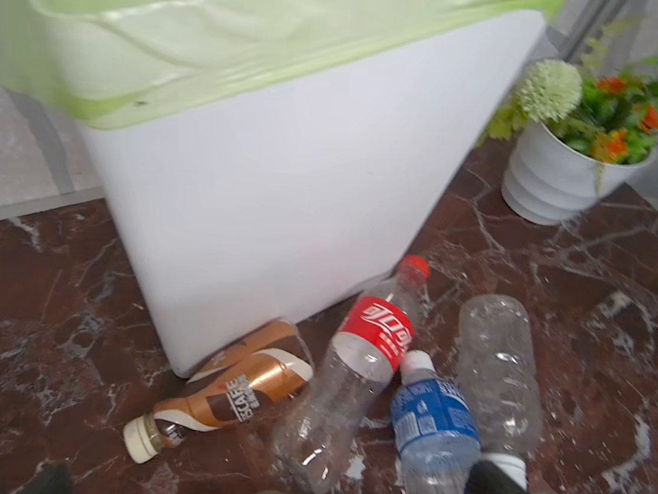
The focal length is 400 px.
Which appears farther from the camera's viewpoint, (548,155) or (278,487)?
(548,155)

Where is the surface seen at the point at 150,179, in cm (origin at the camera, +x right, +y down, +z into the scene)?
(-7.9, -2.8, 16.6)

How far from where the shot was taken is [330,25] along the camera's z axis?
0.545ft

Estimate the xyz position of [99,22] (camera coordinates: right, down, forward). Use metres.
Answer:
(-0.070, -0.064, 0.114)

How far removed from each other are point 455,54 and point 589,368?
381mm

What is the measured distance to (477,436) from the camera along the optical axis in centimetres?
33.3

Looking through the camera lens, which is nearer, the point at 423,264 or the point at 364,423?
the point at 364,423

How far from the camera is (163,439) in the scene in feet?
0.995

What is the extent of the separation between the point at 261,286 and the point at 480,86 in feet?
0.633

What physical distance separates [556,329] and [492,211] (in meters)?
0.163

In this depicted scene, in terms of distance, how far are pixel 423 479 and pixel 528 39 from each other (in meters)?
0.283

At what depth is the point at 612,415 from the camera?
439mm

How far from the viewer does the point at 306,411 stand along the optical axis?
318 millimetres

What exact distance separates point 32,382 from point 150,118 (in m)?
0.321

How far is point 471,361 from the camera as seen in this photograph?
39.1 cm

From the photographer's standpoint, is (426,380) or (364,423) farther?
(364,423)

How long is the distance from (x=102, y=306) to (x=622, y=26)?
2.715ft

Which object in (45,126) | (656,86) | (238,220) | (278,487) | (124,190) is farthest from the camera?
(656,86)

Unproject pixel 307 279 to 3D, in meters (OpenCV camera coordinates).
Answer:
(-0.021, 0.026, 0.343)

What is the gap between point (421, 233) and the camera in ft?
1.748

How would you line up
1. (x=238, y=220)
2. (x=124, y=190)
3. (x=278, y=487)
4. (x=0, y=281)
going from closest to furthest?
(x=124, y=190) < (x=238, y=220) < (x=278, y=487) < (x=0, y=281)

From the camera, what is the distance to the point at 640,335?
1.658ft

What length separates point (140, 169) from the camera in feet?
0.523
